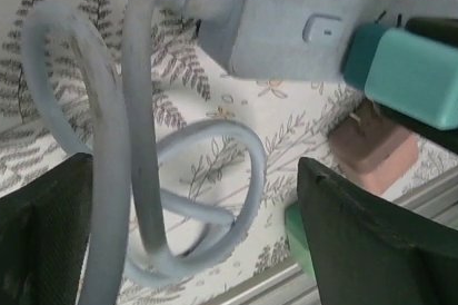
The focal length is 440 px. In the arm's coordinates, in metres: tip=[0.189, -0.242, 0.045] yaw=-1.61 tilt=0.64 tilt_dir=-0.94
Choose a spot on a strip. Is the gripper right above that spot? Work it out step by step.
Strip: at (285, 25)
Spot straight below the gripper: (150, 117)
Error right in the picture ≈ 0.040 m
Error up in the picture ≈ 0.042 m
Picture right, in the arm's axes = (cos(yaw), sin(yaw)) = (cos(-1.61), sin(-1.61)) = (-0.039, -0.999)
Picture up, in the arm's axes = (-sin(yaw), cos(yaw)) = (0.999, -0.039)
Move = error right · picture right + error up · picture up = 0.040 · (-0.039, -0.999) + 0.042 · (0.999, -0.039) = (0.040, -0.042) m
New position = tip + move = (0.189, -0.242) + (0.040, -0.042) = (0.229, -0.284) m
Length of the move = √(0.040² + (-0.042)²) = 0.058 m
Lined up (within 0.02 m)? 0.058 ≥ 0.02, so no
